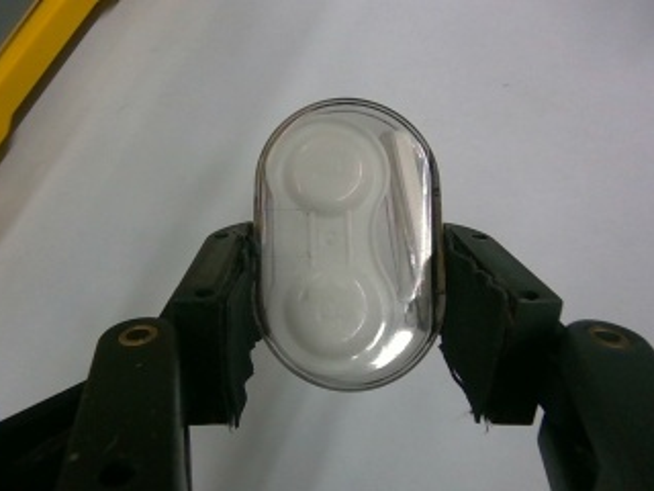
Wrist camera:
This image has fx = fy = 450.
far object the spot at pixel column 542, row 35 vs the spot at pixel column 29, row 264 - The spot at pixel column 542, row 35
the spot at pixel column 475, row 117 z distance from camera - 0.22 m
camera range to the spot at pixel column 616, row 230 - 0.20 m
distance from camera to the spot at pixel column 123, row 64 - 0.23 m
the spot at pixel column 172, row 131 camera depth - 0.21 m
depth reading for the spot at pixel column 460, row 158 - 0.21 m
